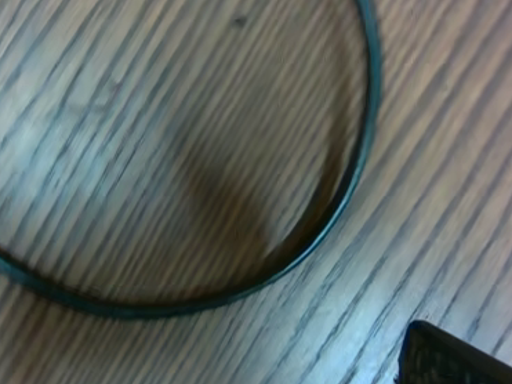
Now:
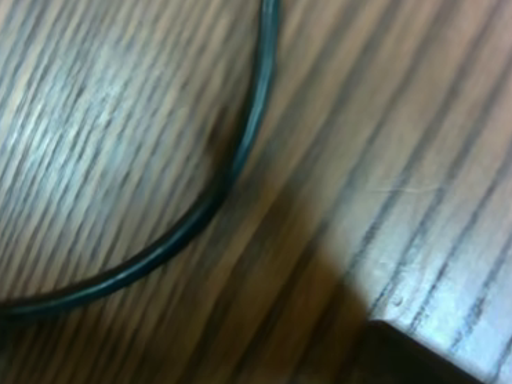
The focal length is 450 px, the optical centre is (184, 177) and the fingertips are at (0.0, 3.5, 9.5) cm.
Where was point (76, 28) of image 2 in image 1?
[229, 115]
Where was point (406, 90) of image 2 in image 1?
[441, 175]
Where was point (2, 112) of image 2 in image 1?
[170, 166]
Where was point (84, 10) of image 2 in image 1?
[236, 104]
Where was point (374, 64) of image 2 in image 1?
[423, 155]
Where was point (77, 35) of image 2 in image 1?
[230, 119]
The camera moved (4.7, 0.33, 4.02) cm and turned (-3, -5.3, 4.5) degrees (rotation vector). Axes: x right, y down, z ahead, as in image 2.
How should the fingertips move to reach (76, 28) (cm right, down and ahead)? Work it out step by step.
Same point in image 1: (229, 115)
Lens distortion: small
Without the rotation = (229, 115) rotated by (3, 5.3, -4.5) degrees = (266, 85)
Shift in x = 266 - 76 = 190 px
Pixels from centre = 266 - 184 = 82 px
Depth = (focal length * move right - pixels from centre * move ahead) / shift = (450 * 4.7 - 82 * 4.02) / 190 = (2115 - 329.64) / 190 = 1785.36 / 190 = 9.4 cm
Right of the camera = (x - centre x) * depth / focal length = (76 - 184) * 9.4 / 450 = -2.3 cm
Down from the camera = (y - centre y) * depth / focal length = (28 - 177) * 9.4 / 450 = -3.1 cm
Offset = (right, down, depth) - fingertips = (-2.3, -3.1, 9.4) - (0.0, 3.5, 9.5) = (-2.3, -6.6, -0.1) cm
Between the fingers? no
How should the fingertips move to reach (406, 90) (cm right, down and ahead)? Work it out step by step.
Same point in image 1: (441, 175)
Lens distortion: small
Without the rotation = (441, 175) rotated by (3, 5.3, -4.5) degrees = (498, 127)
Shift in x = 498 - 406 = 92 px
Pixels from centre = 498 - 184 = 314 px
Depth = (focal length * move right - pixels from centre * move ahead) / shift = (450 * 4.7 - 314 * 4.02) / 92 = (2115 - 1262.28) / 92 = 852.72 / 92 = 9.3 cm
Right of the camera = (x - centre x) * depth / focal length = (406 - 184) * 9.3 / 450 = 4.6 cm
Down from the camera = (y - centre y) * depth / focal length = (90 - 177) * 9.3 / 450 = -1.8 cm
Offset = (right, down, depth) - fingertips = (4.6, -1.8, 9.3) - (0.0, 3.5, 9.5) = (4.6, -5.3, -0.2) cm
Between the fingers? no
